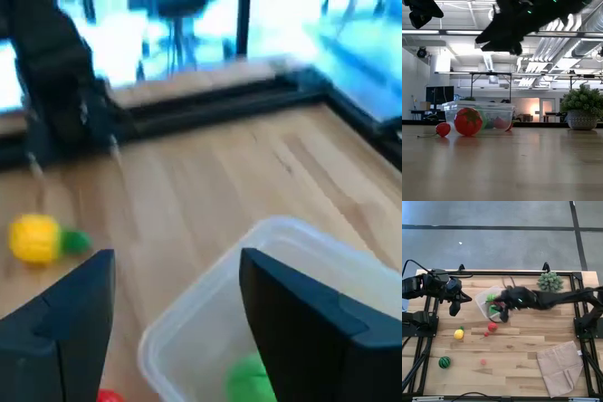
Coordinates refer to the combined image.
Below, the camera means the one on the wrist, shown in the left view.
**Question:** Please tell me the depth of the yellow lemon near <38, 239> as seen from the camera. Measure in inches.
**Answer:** 12.8

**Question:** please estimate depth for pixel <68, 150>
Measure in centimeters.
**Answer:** 45.5

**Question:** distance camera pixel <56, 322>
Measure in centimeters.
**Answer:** 6.0

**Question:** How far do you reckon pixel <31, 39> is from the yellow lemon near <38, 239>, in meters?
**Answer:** 0.220

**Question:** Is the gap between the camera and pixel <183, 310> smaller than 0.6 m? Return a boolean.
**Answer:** true

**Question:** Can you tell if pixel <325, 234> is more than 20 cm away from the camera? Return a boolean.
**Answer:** true

